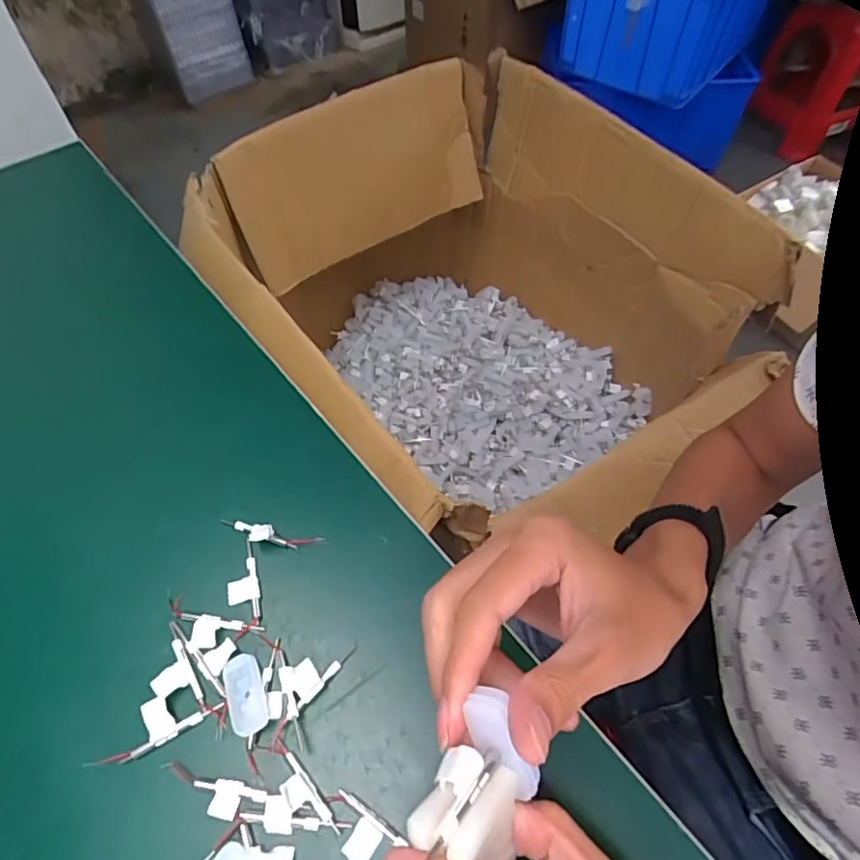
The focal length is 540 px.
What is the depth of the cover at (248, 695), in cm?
30.9
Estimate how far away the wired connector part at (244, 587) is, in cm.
34.7
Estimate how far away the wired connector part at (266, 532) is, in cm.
36.5
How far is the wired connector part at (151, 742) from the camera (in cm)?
30.3
